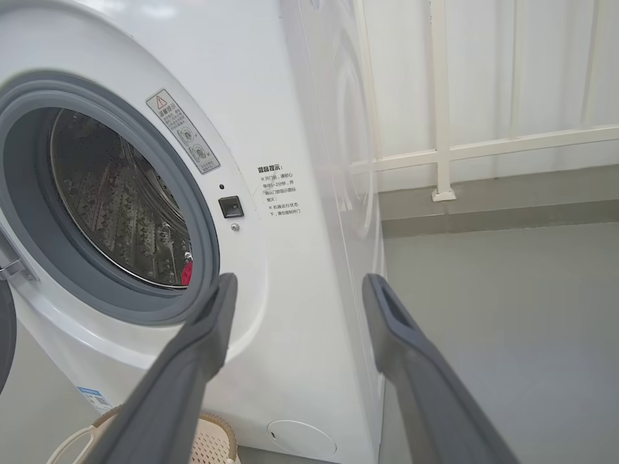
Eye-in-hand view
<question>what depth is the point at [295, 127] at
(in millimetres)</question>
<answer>231</answer>
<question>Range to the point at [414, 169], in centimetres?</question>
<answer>103.7</answer>
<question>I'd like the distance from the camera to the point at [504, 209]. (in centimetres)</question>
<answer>91.5</answer>
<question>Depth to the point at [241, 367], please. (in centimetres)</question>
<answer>39.3</answer>
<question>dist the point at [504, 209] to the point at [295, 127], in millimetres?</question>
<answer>880</answer>
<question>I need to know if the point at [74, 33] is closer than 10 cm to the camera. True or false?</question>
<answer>false</answer>
